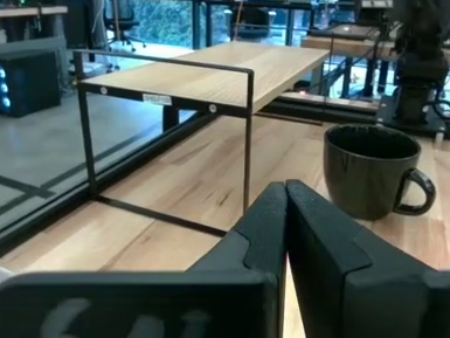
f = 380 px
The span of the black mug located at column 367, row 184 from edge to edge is 11 cm.
